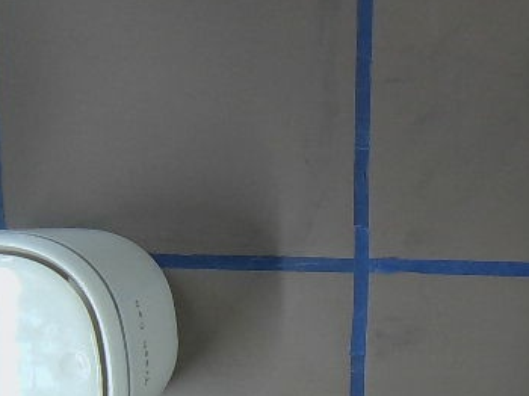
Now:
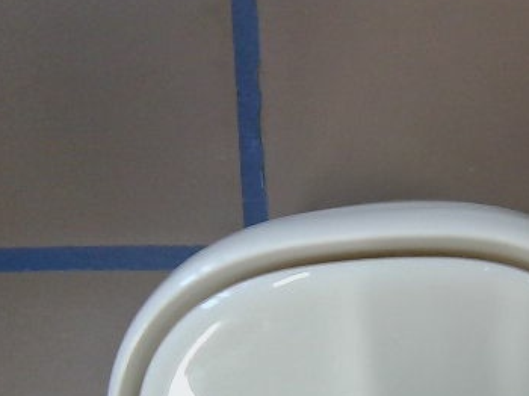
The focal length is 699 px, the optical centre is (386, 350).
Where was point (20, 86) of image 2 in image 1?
out of view
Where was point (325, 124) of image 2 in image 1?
[39, 182]
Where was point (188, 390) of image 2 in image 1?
out of view
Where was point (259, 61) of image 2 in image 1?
[0, 145]
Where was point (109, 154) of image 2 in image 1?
out of view
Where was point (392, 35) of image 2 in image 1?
[75, 135]
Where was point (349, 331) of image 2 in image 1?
out of view
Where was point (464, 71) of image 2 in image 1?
[117, 157]
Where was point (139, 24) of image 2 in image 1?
out of view
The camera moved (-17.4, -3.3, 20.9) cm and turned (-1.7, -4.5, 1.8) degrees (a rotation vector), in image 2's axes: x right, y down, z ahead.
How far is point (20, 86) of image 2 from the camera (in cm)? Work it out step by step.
In image 1: out of view, so can't triangulate
Estimated depth ≈ 26.9 cm
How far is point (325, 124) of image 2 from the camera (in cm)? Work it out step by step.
In image 1: (39, 182)
Lens distortion: small
Without the rotation = (39, 182) rotated by (1.7, 4.5, -1.8) degrees = (98, 176)
Disparity in x = 98 - 325 = -227 px
Pixels from centre = 98 - 386 = -288 px
Depth = (focal length · move right - pixels from centre · move ahead) / disparity = (699 · (-17.4) - (-288) · 20.9) / (-227) = (-12162.6 - (-6019.2)) / (-227) = -6143.4 / (-227) = 27.1 cm
